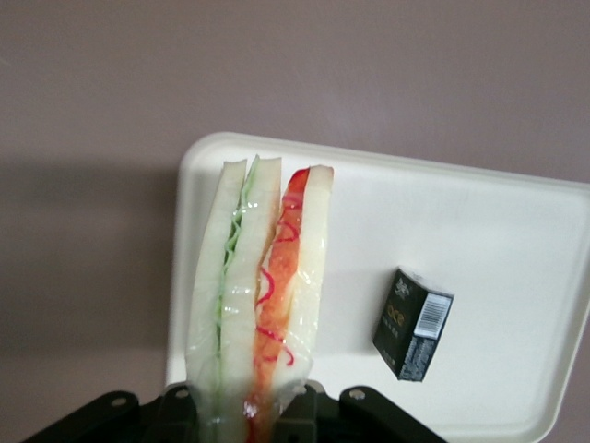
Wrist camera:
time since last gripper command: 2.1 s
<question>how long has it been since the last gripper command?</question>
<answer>it's been 2.1 s since the last gripper command.</answer>
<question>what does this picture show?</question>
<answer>a wrapped sandwich at a black gripper, over a white tray that also has a small dark box on it.</answer>
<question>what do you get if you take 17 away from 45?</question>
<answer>45 minus 17 is 28.</answer>
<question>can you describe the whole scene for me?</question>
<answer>a white tray with rounded corners sits on a plain brownish-grey surface. a sandwich in clear wrapping is at the black gripper on the left, and a small black box with a barcode lies on the tray to the right. there's a soft shadow on the surface to the left of the tray.</answer>
<question>The cream tray at (479, 232) nearer to the lens than the sandwich at (259, 287)? Reply YES or NO.</question>
<answer>NO</answer>
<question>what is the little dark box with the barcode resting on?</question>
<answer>the little dark box is resting on a white tray.</answer>
